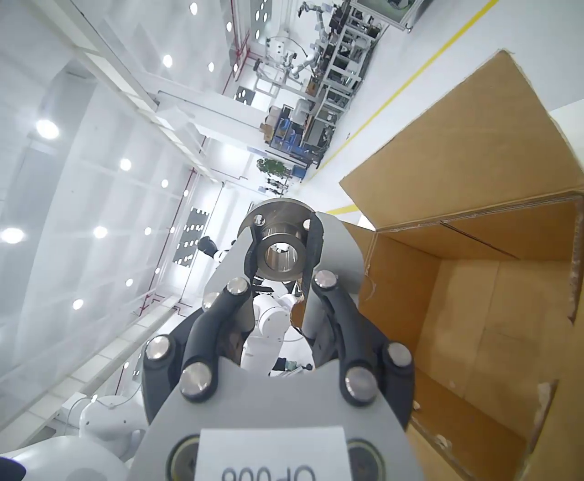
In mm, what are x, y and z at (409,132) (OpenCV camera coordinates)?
(133, -106, 223)

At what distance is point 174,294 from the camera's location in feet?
27.079

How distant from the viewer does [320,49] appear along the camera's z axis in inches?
173.43

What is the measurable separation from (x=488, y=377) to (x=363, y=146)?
308.6cm

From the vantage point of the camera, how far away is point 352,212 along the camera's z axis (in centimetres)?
255.2

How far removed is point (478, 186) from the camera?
20.1cm

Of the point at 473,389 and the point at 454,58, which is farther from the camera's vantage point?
the point at 454,58

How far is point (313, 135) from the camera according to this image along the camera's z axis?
18.571 ft

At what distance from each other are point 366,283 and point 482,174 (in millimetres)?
271

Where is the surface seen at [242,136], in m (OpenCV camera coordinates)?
(-1.038, -2.452, 5.558)

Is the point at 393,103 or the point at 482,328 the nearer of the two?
the point at 482,328

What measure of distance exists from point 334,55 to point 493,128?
17.771 feet

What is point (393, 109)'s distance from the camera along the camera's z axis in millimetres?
2365

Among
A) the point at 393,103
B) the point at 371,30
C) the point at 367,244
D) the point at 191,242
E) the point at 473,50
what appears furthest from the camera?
the point at 191,242

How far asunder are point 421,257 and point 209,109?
619.4 cm

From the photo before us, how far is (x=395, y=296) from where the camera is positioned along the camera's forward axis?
415 mm

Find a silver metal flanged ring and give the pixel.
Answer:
(278, 214)

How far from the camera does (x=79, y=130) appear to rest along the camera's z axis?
3545 mm
